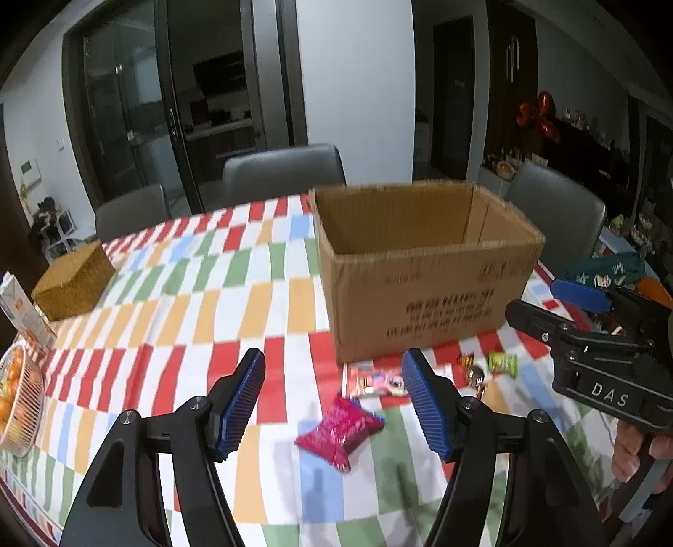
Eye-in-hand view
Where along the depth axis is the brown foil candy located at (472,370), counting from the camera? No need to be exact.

approximately 25cm

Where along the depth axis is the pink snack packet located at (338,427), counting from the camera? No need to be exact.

approximately 21cm

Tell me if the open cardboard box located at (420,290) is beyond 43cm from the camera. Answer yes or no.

no

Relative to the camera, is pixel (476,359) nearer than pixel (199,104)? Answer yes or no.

yes

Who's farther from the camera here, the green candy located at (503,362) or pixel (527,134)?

pixel (527,134)

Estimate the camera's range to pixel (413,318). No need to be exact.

approximately 24cm

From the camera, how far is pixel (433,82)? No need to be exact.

approximately 246cm

